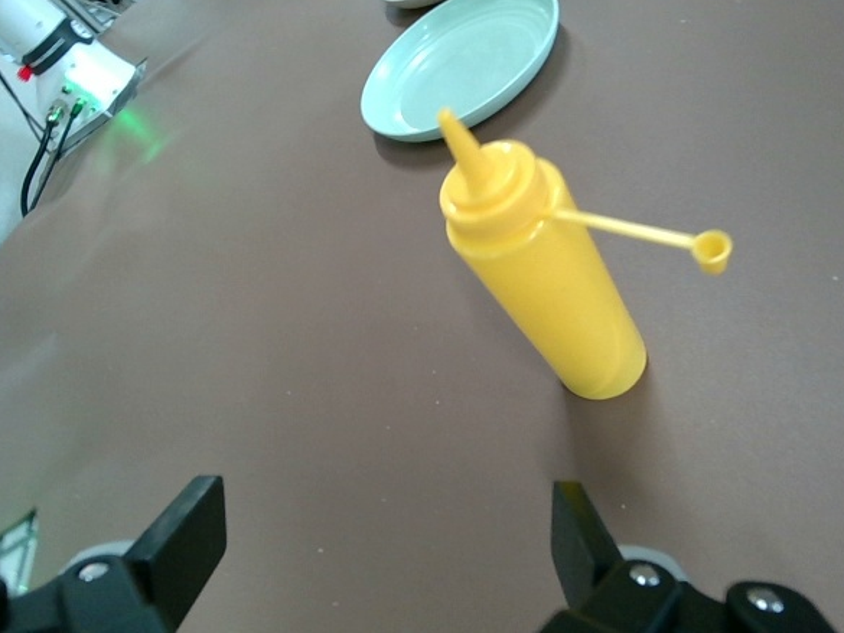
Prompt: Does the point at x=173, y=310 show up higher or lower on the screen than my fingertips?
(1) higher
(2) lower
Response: (1) higher

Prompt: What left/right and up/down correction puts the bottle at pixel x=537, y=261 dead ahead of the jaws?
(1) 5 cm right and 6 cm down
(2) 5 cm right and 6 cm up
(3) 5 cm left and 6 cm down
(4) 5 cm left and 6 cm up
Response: (2) 5 cm right and 6 cm up

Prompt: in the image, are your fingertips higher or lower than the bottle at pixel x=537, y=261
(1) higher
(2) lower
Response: (2) lower

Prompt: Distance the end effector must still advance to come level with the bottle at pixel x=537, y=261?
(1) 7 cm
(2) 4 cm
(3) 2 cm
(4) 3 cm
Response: (2) 4 cm

